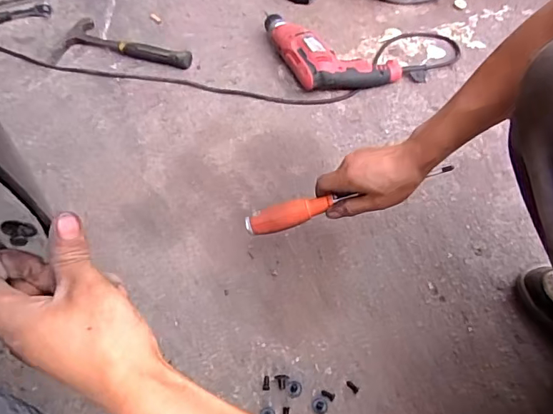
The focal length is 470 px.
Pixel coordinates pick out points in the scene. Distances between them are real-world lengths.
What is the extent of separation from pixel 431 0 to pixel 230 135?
1.945ft

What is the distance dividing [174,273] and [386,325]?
0.974 ft

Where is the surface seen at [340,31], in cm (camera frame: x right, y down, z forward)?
(13.8, -37.8, 100.9)

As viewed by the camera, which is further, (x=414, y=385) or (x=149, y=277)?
(x=149, y=277)

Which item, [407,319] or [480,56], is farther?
[480,56]

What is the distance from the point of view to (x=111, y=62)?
3.196 feet

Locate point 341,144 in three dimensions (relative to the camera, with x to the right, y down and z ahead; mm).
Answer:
(110, -107, 801)

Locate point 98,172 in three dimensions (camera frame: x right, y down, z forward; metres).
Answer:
(-0.297, -0.058, 0.791)

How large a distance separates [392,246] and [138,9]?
80.7cm

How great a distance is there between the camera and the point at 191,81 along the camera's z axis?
924 millimetres

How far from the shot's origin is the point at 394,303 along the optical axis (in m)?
0.626

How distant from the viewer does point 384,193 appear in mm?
540

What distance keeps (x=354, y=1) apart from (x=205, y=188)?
638 millimetres

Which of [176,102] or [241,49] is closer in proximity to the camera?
[176,102]

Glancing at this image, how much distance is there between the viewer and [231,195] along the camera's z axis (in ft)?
2.440

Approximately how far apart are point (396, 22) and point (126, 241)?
738 millimetres

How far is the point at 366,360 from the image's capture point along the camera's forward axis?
58.0 cm

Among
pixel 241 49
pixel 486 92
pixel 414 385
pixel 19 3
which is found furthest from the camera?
pixel 19 3

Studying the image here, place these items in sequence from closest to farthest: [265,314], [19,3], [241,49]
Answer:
1. [265,314]
2. [241,49]
3. [19,3]

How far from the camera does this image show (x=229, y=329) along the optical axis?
2.003 ft

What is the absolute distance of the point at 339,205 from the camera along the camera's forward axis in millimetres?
571

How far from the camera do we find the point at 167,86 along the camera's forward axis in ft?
3.015

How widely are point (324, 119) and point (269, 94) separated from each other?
0.123 m
